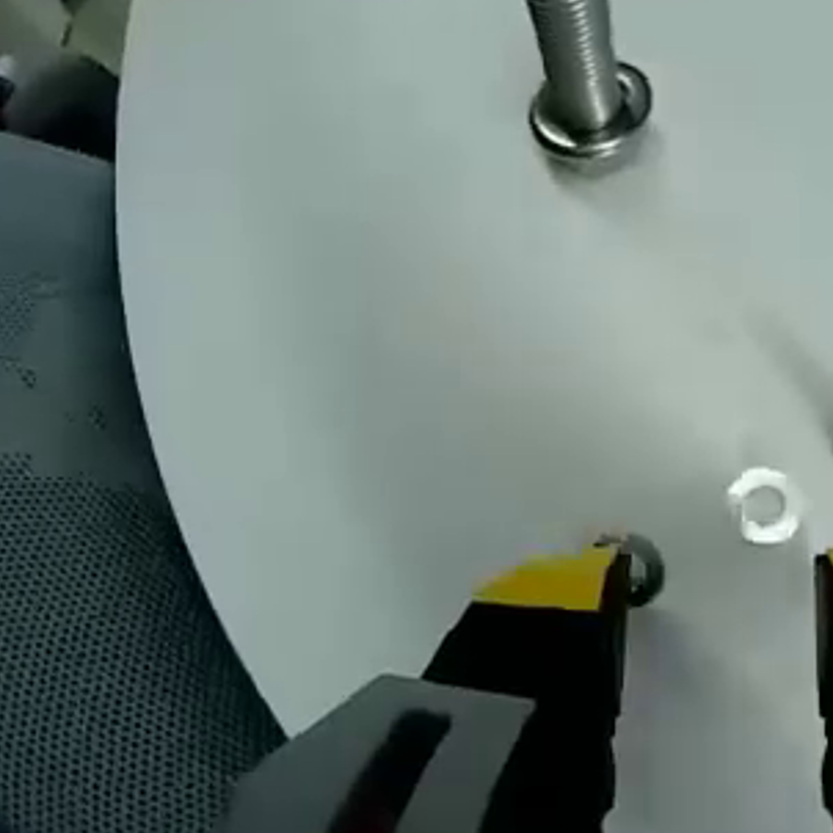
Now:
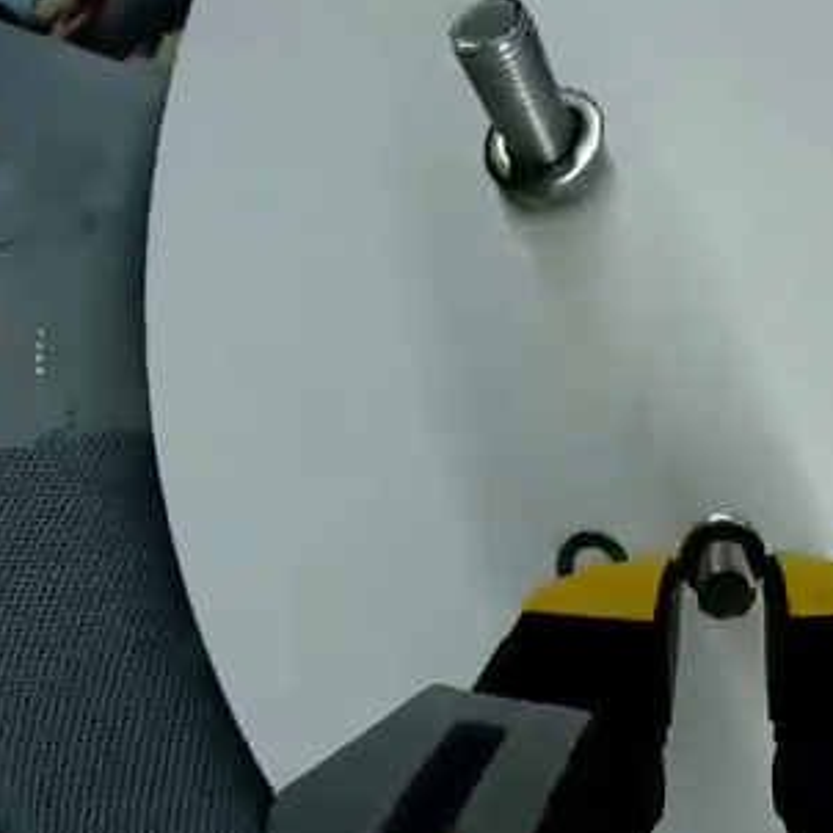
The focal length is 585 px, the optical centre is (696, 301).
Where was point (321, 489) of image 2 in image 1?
[411, 526]
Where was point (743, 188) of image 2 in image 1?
[772, 128]
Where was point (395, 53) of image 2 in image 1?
[377, 72]
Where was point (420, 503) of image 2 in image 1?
[539, 500]
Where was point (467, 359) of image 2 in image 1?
[553, 336]
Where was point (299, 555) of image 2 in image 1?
[400, 611]
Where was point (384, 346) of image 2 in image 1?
[451, 348]
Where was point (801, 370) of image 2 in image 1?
out of view
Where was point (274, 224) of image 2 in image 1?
[279, 262]
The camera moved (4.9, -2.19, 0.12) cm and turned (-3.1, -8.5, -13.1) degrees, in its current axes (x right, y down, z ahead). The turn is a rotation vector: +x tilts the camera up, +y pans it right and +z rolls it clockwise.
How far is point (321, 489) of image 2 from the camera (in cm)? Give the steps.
Match in image 1: (411, 526)
Lens distortion: too large to triangulate
Depth ≈ 14.4 cm
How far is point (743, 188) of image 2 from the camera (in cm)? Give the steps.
Match in image 1: (772, 128)
Lens distortion: small
Without the rotation = (772, 128) rotated by (3.1, 8.5, 13.1) degrees = (908, 119)
Disparity in x = 908 − 743 = 165 px
Pixels from centre = 908 − 696 = 212 px
Depth = (focal length × move right − pixels from centre × move ahead) ÷ disparity = (585 × 4.9 − 212 × 0.12) ÷ 165 = (2866.5 − 25.44) ÷ 165 = 2841.06 ÷ 165 = 17.2 cm
